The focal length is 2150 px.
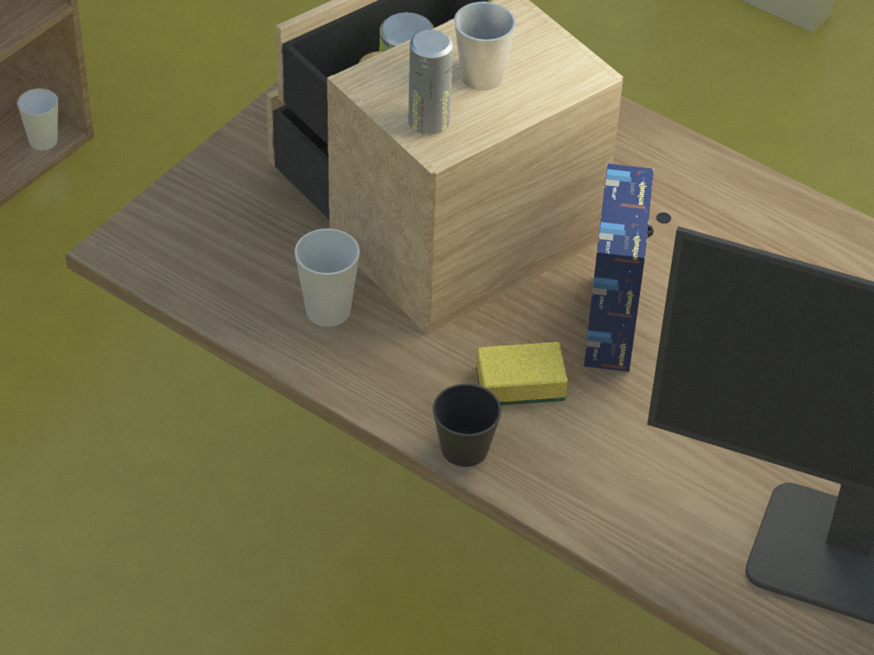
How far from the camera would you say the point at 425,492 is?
3.626m

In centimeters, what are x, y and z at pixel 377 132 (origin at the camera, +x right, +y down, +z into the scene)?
(-7.6, -24.8, 274.2)

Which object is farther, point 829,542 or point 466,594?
point 466,594

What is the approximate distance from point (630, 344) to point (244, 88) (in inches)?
67.33

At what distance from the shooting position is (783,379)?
8.089ft

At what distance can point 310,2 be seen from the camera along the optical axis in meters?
4.504

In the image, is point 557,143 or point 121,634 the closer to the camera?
point 557,143

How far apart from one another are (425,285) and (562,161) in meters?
0.243

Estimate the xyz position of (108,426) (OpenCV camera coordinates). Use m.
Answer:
(-0.565, 0.171, 3.707)

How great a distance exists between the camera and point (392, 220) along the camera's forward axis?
2820mm

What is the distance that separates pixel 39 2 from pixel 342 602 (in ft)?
4.225

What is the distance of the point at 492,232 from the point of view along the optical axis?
2.831 meters

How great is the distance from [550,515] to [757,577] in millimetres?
266

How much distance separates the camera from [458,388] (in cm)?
272.6

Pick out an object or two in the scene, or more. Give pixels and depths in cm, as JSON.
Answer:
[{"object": "box", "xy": [619, 267], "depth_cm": 271.0}, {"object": "sponge", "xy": [523, 373], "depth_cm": 279.1}]

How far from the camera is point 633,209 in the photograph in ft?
9.024

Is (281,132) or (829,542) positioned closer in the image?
(829,542)

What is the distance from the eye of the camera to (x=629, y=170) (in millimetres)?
2800
